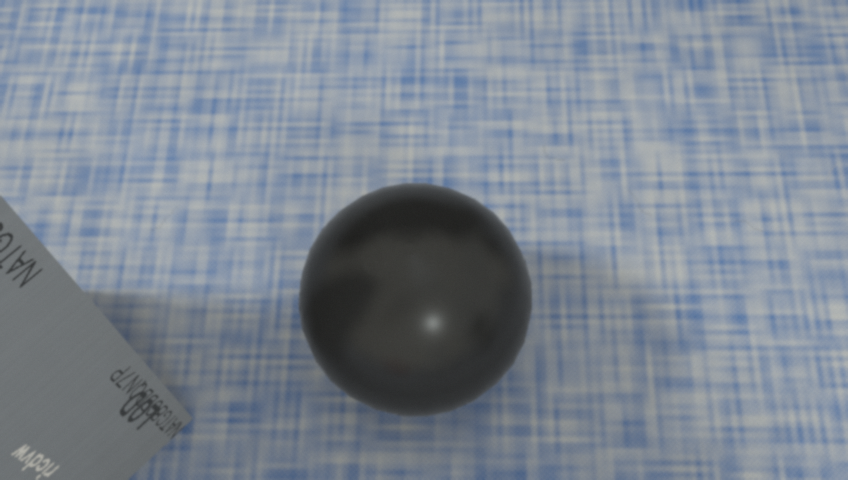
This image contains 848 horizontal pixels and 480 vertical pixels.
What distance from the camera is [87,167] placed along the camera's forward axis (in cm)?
35.9

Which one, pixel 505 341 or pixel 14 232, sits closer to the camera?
pixel 14 232

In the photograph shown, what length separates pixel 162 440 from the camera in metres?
0.310

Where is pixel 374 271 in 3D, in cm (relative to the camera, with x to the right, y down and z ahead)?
(-1.3, 0.8, 26.6)

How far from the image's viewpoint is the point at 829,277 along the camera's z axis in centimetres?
33.0

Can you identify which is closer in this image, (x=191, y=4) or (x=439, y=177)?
(x=439, y=177)

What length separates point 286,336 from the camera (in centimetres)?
32.9

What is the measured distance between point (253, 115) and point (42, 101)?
0.077 metres

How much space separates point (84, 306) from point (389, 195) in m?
0.088

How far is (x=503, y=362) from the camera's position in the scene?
0.920 ft

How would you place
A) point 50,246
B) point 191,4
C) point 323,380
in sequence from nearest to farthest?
point 323,380 < point 50,246 < point 191,4

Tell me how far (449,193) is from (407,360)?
49mm

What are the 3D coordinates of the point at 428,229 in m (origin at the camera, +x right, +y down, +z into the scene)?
(0.001, -0.003, 0.270)

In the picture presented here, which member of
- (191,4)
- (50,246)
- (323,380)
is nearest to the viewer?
(323,380)

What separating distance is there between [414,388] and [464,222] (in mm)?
46

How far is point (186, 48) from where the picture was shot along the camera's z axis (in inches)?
14.94

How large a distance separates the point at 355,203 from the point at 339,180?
67 mm

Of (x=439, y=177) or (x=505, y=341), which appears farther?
(x=439, y=177)

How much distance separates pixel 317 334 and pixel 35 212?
132 millimetres

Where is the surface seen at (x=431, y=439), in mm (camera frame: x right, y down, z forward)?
(2, 60, 312)

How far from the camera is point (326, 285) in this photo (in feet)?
0.896

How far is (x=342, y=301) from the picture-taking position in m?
0.269

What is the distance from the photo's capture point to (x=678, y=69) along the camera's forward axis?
367 millimetres
